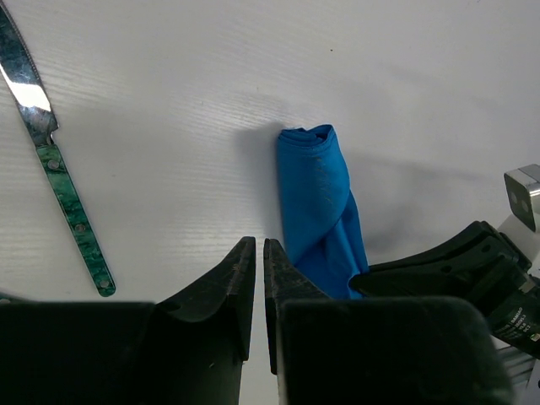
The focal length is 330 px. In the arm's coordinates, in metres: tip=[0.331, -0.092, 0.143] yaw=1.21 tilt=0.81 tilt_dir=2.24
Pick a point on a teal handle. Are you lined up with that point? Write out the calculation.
Teal handle: pixel (49, 153)
Where the gripper would land if it went straight down: (184, 196)
Gap right in the image: about -0.088 m
Gap up in the image: about 0.036 m
Image right, in the arm's axes = (cos(yaw), sin(yaw)) = (cos(1.21), sin(1.21)) = (0.353, 0.936)
Image up, in the arm's axes = (-sin(yaw), cos(yaw)) = (-0.936, 0.353)
Move = gap right * image right + gap up * image up = -0.088 * (0.353, 0.936) + 0.036 * (-0.936, 0.353) = (-0.065, -0.070) m
Target = tip + move = (0.331, -0.092) + (-0.065, -0.070) = (0.266, -0.162) m
Length of the move = sqrt((-0.065)^2 + (-0.070)^2) = 0.096 m
Lined up (within 0.02 m)? 0.096 >= 0.02, so no
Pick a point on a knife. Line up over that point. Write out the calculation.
Knife: pixel (18, 67)
Where the gripper would land if it went straight down: (184, 196)
Gap right in the image: about -0.097 m
Gap up in the image: about 0.089 m
Image right, in the arm's axes = (cos(yaw), sin(yaw)) = (cos(1.21), sin(1.21)) = (0.353, 0.936)
Image up, in the arm's axes = (-sin(yaw), cos(yaw)) = (-0.936, 0.353)
Move = gap right * image right + gap up * image up = -0.097 * (0.353, 0.936) + 0.089 * (-0.936, 0.353) = (-0.118, -0.059) m
Target = tip + move = (0.331, -0.092) + (-0.118, -0.059) = (0.213, -0.151) m
Length of the move = sqrt((-0.118)^2 + (-0.059)^2) = 0.132 m
Lined up to begin with (within 0.02 m)? 0.132 >= 0.02, so no
